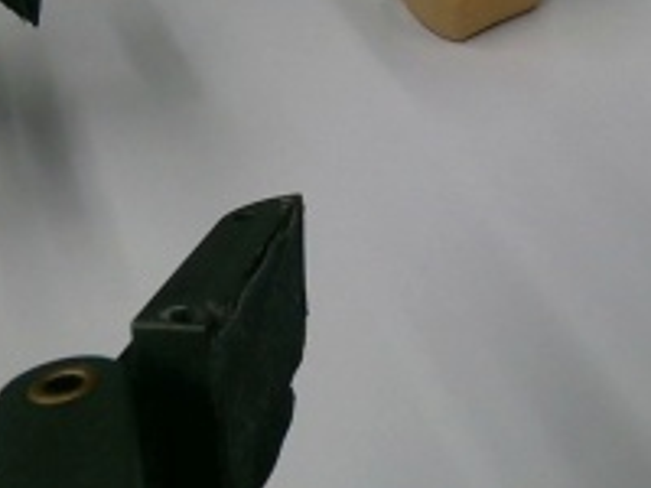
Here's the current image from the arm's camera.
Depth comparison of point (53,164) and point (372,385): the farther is point (53,164).
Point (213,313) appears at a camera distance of 2.9 in.
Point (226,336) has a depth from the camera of 2.9 in.
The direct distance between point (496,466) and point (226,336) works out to 5.9 in.
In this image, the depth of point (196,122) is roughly 12.9 in.
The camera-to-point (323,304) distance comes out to 9.9 in.
